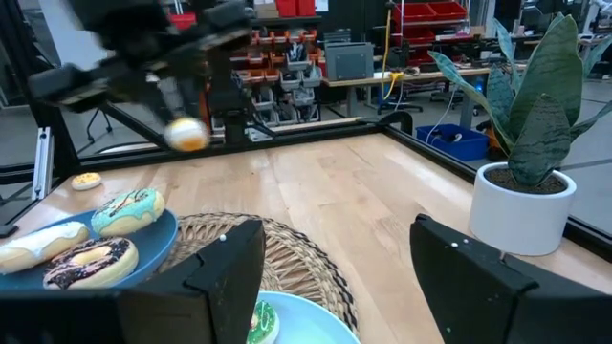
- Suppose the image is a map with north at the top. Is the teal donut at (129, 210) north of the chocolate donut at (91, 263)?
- yes
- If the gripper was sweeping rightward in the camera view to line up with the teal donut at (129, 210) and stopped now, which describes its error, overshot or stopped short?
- overshot
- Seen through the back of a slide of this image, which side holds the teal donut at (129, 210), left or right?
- right
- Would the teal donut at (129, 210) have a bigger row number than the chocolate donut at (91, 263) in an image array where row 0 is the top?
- no
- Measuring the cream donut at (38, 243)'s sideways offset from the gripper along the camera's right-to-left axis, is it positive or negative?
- positive
